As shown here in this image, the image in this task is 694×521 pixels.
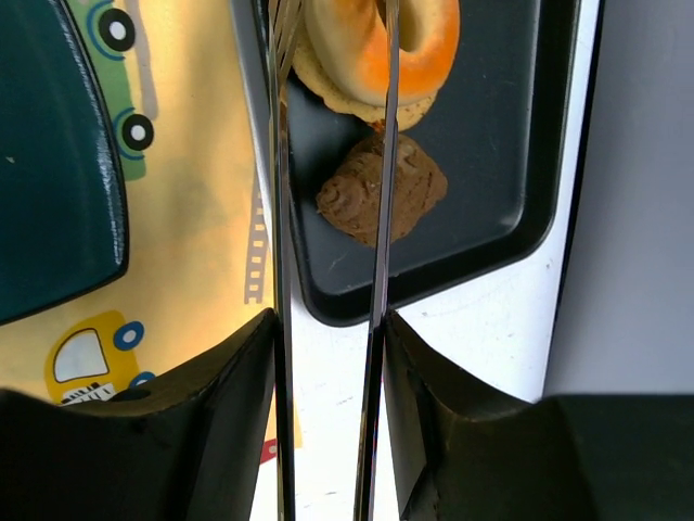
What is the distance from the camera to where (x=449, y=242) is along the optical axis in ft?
1.16

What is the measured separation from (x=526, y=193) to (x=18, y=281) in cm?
36.5

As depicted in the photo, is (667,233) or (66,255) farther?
(667,233)

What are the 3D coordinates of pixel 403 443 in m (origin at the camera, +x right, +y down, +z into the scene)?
(0.012, 0.039, 0.093)

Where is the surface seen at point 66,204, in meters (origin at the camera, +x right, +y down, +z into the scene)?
(-0.132, -0.029, 0.198)

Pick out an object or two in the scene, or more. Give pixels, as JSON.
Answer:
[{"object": "dark brown ball", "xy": [373, 193]}]

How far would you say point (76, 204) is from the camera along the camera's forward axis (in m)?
0.20

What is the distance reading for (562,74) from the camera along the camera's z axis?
1.053ft

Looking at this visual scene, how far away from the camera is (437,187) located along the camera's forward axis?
0.920 ft

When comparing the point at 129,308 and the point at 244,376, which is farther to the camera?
the point at 129,308

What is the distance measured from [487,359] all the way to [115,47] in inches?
15.99

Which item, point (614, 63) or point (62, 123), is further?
point (614, 63)

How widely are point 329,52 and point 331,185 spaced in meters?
0.06

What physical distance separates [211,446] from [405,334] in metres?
0.06

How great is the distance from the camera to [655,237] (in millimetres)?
373

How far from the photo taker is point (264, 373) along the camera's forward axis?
12.0 cm

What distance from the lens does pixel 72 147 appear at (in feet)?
0.62

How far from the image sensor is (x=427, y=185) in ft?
0.88
